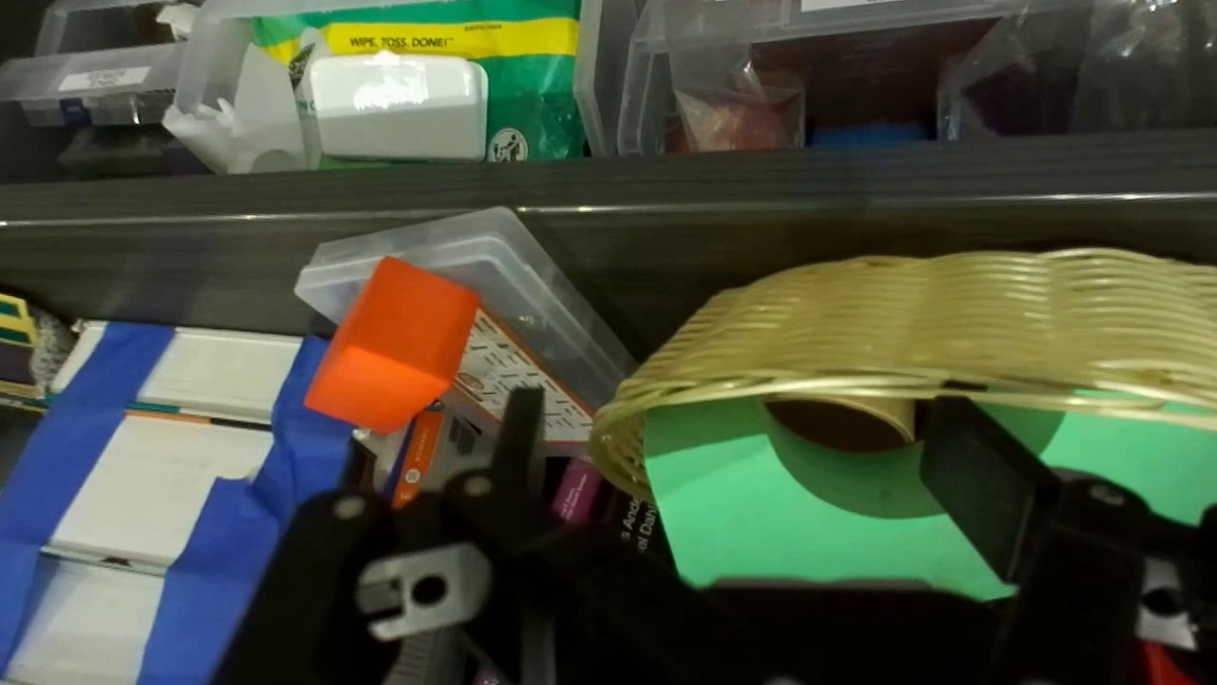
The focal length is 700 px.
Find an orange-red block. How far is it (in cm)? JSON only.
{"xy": [391, 362], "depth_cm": 22.4}
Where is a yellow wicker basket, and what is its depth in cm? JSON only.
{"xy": [1053, 324], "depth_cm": 17.6}
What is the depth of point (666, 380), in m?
0.21
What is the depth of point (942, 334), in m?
0.18
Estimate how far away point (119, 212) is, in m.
0.30
